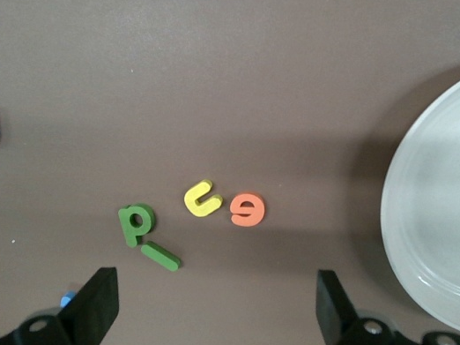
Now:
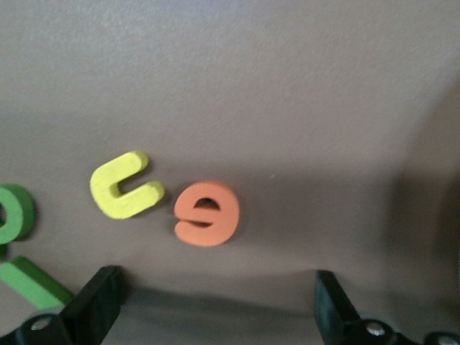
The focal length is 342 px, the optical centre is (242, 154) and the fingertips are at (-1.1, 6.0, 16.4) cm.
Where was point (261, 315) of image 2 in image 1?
[282, 260]
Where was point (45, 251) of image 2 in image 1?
[162, 237]
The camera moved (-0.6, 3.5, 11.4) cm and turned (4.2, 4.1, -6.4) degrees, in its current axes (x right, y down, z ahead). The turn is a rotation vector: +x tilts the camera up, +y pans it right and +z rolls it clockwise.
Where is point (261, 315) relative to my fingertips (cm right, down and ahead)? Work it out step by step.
Match in image 1: (282, 260)
Lens distortion: small
Without the rotation = (282, 260) rotated by (-4.2, -4.1, 6.4) degrees = (244, 290)
Parallax in y = 290 - 315 = -25 px
Pixels from centre = 290 - 154 = 136 px
Depth = (focal length * move down - pixels from centre * move ahead) / parallax = (342 * 3.5 - 136 * 11.4) / (-25) = (1197 - 1550.4) / (-25) = -353.4 / (-25) = 14.1 cm
Right of the camera = (x - centre x) * depth / focal length = (261 - 242) * 14.1 / 342 = 0.8 cm
Down from the camera = (y - centre y) * depth / focal length = (315 - 154) * 14.1 / 342 = 6.6 cm
Offset = (right, down, depth) - fingertips = (0.8, 6.6, 14.1) - (-1.1, 6.0, 16.4) = (1.9, 0.6, -2.3) cm
Would the fingertips close on that exact spot? yes
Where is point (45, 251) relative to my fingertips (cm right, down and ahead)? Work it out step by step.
Match in image 1: (162, 237)
Lens distortion: small
Without the rotation = (162, 237) rotated by (-4.2, -4.1, 6.4) degrees = (123, 255)
Parallax in x = 123 - 45 = 78 px
Pixels from centre = 123 - 242 = -119 px
Depth = (focal length * move right - pixels from centre * move ahead) / parallax = (342 * (-0.6) - (-119) * 11.4) / 78 = (-205.2 - (-1356.6)) / 78 = 1151.4 / 78 = 14.8 cm
Right of the camera = (x - centre x) * depth / focal length = (45 - 242) * 14.8 / 342 = -8.5 cm
Down from the camera = (y - centre y) * depth / focal length = (251 - 154) * 14.8 / 342 = 4.2 cm
Offset = (right, down, depth) - fingertips = (-8.5, 4.2, 14.8) - (-1.1, 6.0, 16.4) = (-7.4, -1.8, -1.6) cm
Would the fingertips close on that exact spot? no
